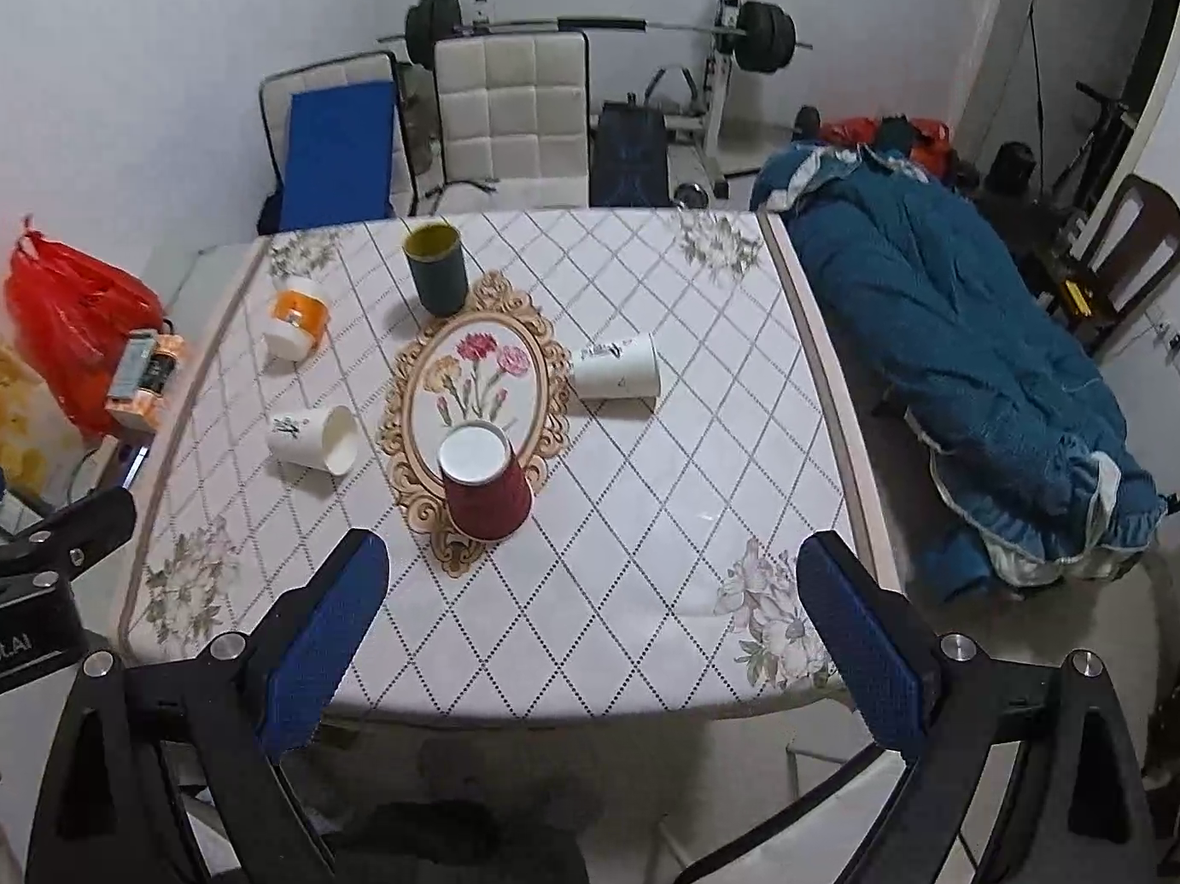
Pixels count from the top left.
how far away is the dark green cup at column 435, row 256 from the camera in this shot
I need it in centimeters. 58.3
I need the width of the red paper cup at column 487, row 491. I need it in centimeters. 6.9
